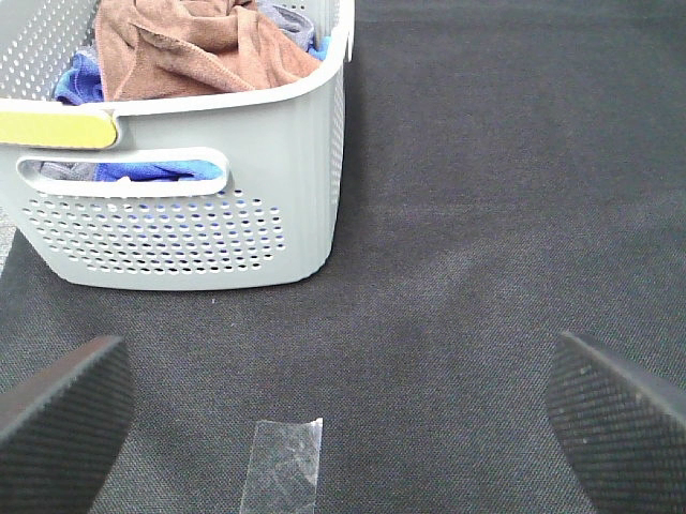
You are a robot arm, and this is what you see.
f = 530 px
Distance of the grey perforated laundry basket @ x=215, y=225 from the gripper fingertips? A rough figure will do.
Distance is 25 cm.
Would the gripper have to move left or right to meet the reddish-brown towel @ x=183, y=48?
The reddish-brown towel @ x=183, y=48? left.
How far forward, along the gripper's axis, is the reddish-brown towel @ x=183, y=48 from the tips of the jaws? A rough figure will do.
Around 36 cm forward.
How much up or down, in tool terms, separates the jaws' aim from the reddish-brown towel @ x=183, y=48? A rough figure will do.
6 cm up in the wrist view.
